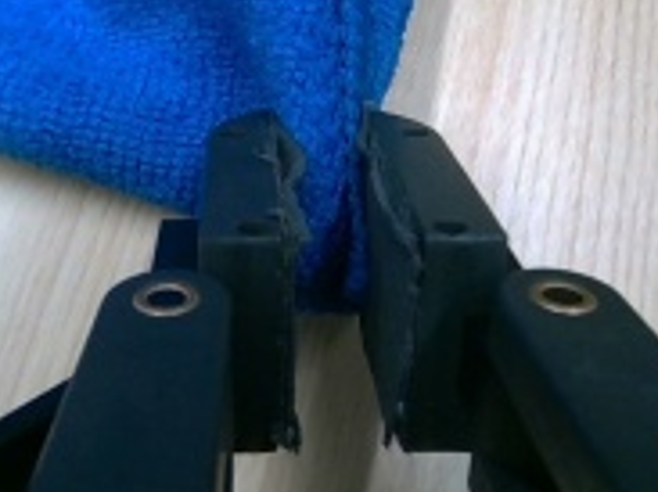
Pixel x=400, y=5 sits 0.11 meters from the camera.
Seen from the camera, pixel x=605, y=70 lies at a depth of 0.13 meters.
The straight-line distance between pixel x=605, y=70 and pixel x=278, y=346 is 0.08 meters.
